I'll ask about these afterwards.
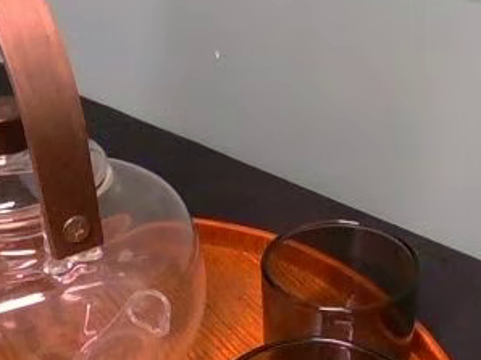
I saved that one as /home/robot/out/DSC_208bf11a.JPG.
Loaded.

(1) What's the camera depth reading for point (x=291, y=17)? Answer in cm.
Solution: About 44.6 cm.
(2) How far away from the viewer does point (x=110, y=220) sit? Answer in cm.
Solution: Around 26.1 cm.
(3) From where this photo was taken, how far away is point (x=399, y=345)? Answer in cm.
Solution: Roughly 25.6 cm.
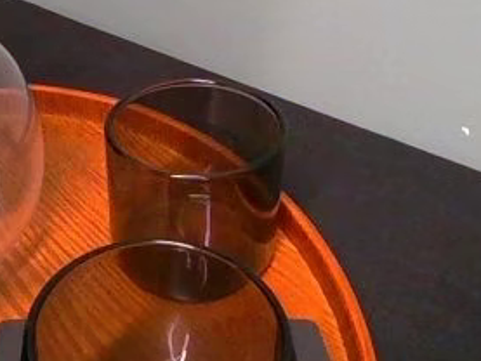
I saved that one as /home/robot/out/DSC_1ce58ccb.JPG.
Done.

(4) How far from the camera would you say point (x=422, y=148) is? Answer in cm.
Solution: Its depth is about 38.1 cm.
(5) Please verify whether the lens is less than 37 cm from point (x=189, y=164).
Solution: Yes
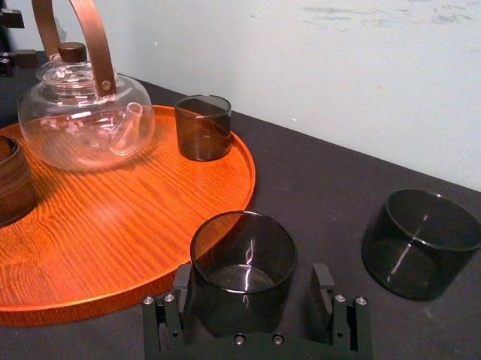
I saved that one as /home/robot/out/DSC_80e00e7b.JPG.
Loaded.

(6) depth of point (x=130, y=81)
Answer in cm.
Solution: 35.2 cm, roughly.
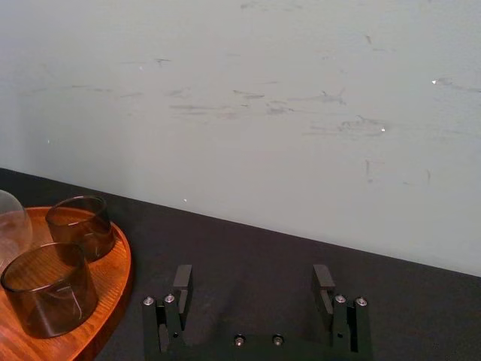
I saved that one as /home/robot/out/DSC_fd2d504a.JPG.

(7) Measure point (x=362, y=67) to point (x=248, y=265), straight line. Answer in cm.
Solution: My estimate is 25.8 cm.
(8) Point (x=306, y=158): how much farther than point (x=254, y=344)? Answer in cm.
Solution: Around 25.5 cm, I think.
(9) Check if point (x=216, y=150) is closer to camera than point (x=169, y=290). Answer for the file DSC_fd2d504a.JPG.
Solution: No
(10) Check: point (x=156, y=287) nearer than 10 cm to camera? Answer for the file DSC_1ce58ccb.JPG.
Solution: No
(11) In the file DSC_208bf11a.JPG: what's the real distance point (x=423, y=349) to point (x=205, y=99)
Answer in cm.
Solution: I'd say 32.0 cm.
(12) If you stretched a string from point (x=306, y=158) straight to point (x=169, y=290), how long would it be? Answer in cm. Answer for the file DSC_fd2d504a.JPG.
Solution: Just about 22.7 cm.
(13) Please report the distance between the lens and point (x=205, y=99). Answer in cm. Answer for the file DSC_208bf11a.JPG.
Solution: Roughly 54.5 cm.
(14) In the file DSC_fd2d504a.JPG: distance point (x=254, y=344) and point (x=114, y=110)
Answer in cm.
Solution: I'd say 44.2 cm.
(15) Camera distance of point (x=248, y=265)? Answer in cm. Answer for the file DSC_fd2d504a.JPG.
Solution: Somewhere near 36.0 cm.
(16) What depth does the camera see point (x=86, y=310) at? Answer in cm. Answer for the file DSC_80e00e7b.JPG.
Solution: Looks like 19.2 cm.
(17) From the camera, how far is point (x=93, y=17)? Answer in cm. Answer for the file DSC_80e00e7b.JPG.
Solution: Close to 25.9 cm.
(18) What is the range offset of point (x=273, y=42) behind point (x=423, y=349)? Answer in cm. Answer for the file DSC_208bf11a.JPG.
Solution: Approximately 18.4 cm.
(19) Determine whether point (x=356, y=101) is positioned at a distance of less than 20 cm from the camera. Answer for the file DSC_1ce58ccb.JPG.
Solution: No
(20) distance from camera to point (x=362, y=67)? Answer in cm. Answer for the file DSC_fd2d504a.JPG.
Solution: That's 31.3 cm.
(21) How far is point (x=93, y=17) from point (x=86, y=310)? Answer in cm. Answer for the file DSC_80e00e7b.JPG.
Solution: approx 24.2 cm
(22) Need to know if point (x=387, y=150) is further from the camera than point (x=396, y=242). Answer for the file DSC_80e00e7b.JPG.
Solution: Yes
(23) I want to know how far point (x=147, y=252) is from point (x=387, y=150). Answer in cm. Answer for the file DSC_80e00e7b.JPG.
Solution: Straight line: 33.3 cm.
